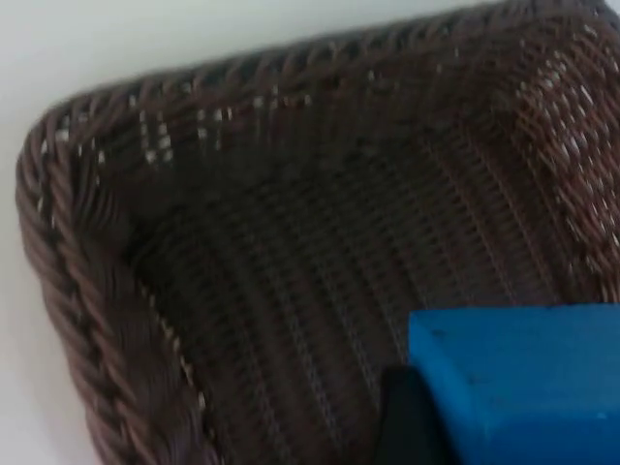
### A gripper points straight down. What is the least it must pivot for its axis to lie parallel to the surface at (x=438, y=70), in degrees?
19

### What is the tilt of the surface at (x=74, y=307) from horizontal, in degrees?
13

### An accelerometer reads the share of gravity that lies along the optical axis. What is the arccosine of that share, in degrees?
24

